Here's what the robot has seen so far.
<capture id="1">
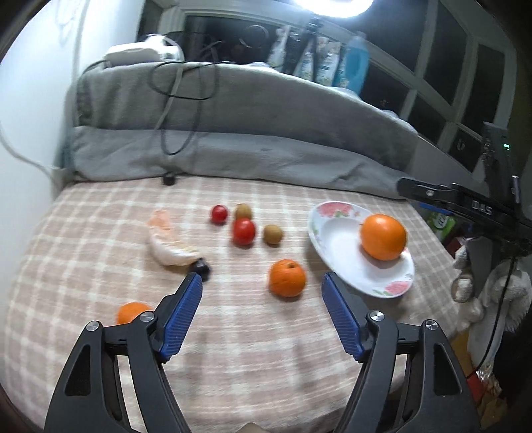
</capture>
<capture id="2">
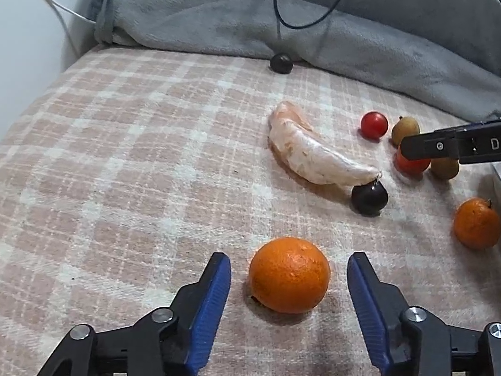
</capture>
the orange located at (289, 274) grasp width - 35 millimeters
